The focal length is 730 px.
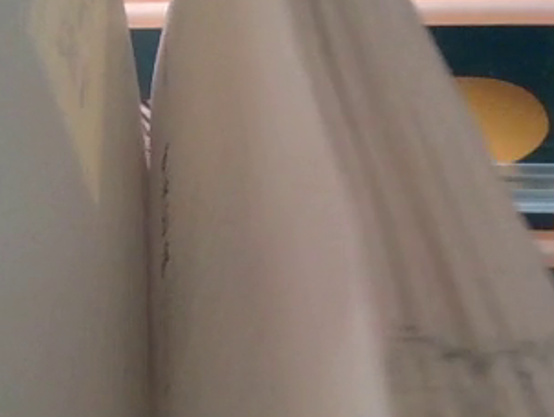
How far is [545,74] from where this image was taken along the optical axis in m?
0.663

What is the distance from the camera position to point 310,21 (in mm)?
71

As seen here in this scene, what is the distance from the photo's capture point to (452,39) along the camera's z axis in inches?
25.30

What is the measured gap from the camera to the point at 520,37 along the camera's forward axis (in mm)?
627

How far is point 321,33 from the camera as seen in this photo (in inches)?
2.77
